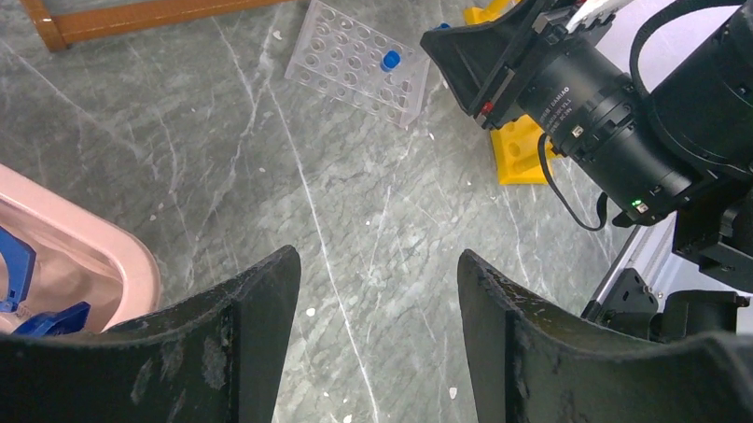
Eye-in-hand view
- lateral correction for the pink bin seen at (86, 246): Left.
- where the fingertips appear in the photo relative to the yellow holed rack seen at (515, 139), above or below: Below.
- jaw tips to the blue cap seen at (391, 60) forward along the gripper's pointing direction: 232 millimeters.
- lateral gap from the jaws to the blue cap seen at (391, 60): Right 1 millimeter.
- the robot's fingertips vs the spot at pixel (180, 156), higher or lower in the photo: Lower.
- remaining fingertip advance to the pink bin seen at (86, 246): 13 millimeters.
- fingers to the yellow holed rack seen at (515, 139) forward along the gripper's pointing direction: 282 millimeters.
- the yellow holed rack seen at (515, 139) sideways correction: Right 146 millimeters.
